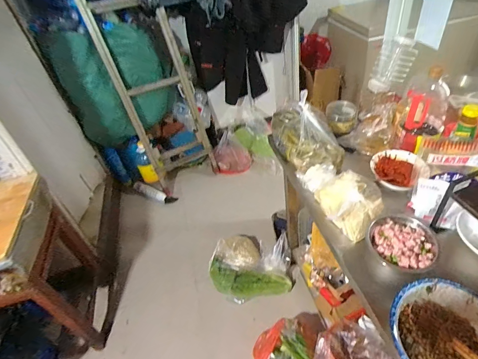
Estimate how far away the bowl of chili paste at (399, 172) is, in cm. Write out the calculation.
Edges: (370, 169), (429, 169)
Actual size ≈ 16.8 cm
Size in pixels = 429 - 370 = 59 px
Focal length ≈ 300 px
Distance = focal length × actual size / size in pixels = 300 × 16.8 / 59 = 85.4 cm
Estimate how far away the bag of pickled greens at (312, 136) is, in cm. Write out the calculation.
Edges: (295, 101), (337, 171)
Actual size ≈ 25.7 cm
Size in pixels = √((337 - 295)² + (171 - 101)²) = 82 px
Distance = focal length × actual size / size in pixels = 300 × 25.7 / 82 = 94.0 cm
